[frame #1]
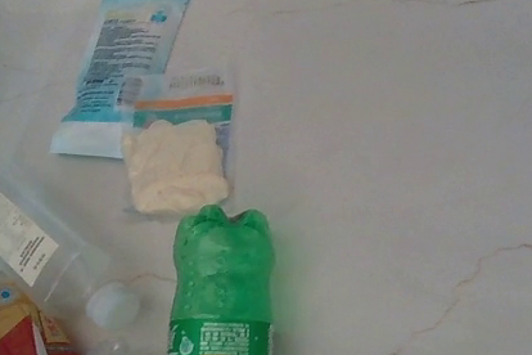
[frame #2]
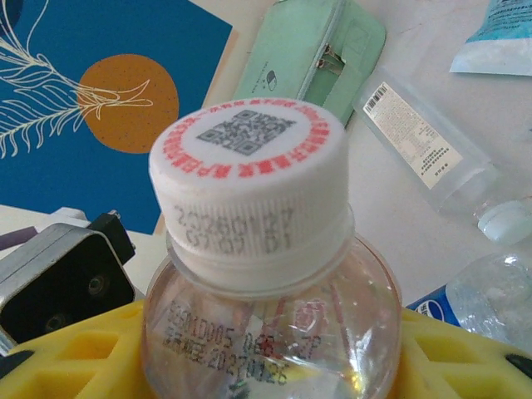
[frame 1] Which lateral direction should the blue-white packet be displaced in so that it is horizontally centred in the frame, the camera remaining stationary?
right

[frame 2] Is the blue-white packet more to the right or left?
right

